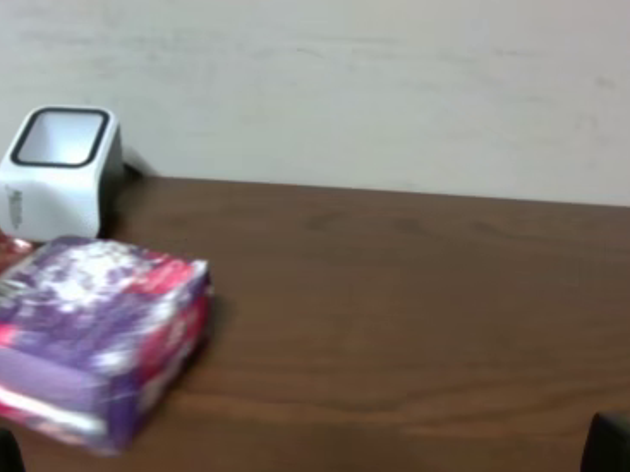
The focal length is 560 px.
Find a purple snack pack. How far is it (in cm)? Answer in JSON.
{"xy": [66, 344], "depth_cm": 28.0}
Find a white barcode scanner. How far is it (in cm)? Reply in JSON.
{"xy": [59, 172], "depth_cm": 45.5}
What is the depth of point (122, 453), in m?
0.29
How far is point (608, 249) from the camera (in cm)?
51.6
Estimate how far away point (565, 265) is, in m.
0.49
